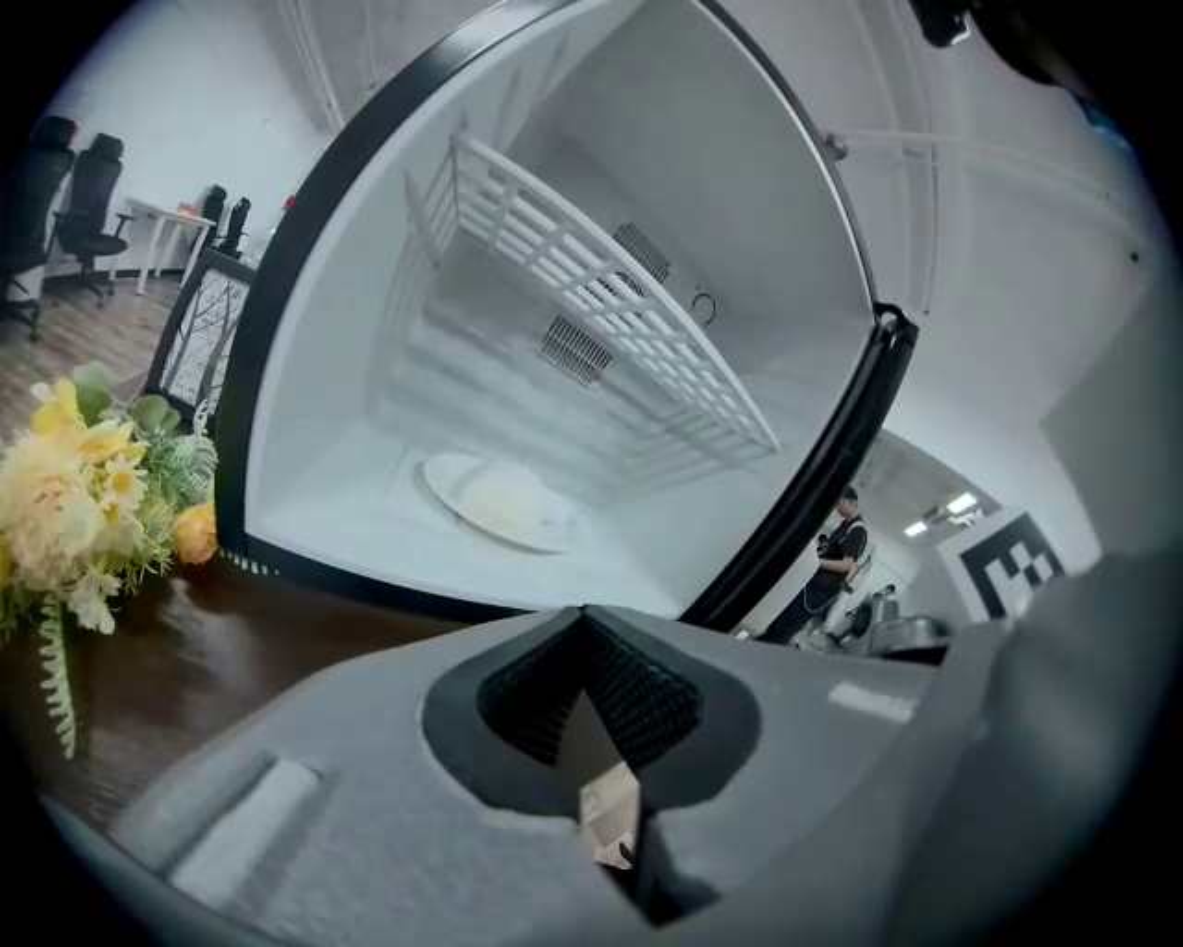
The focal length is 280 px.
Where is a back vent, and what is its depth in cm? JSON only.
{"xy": [568, 346], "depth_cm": 31.8}
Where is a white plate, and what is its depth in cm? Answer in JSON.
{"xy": [446, 472], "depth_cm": 22.3}
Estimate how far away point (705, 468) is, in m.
0.33
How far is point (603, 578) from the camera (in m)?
0.26
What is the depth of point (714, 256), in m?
0.28
